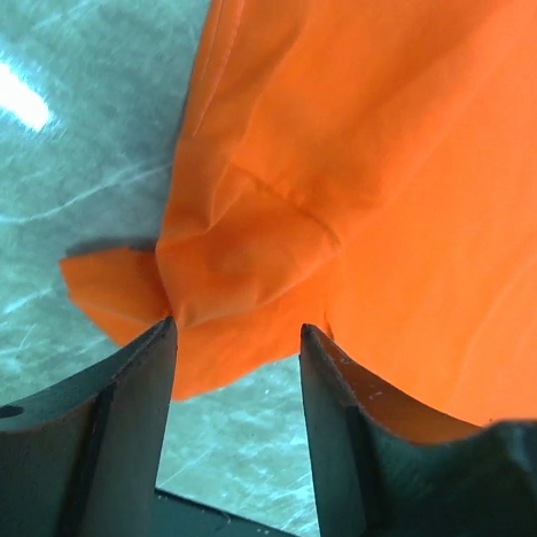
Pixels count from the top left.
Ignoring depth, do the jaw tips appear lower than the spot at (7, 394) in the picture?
no
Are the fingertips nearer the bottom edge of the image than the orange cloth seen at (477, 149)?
yes
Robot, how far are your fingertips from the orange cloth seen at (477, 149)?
18.6 centimeters
